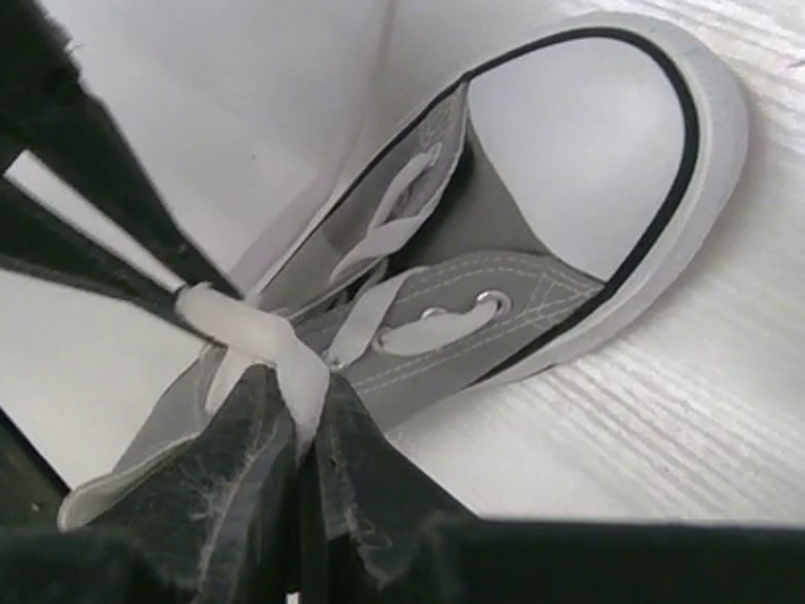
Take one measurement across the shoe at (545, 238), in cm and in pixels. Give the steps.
True size ≈ 8.7 cm
Endpoints: (419, 113), (630, 321)
Size in pixels = √((630 - 419)² + (321 - 113)²) = 296 px
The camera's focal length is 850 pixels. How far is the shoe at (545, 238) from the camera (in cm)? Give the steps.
Depth = focal length × true size / size in pixels = 850 × 8.7 / 296 = 25.0 cm
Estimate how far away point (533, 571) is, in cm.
3.3
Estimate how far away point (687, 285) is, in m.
0.245
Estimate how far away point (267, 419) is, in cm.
11.7
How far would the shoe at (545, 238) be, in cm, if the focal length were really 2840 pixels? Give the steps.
Depth = focal length × true size / size in pixels = 2840 × 8.7 / 296 = 83.5 cm
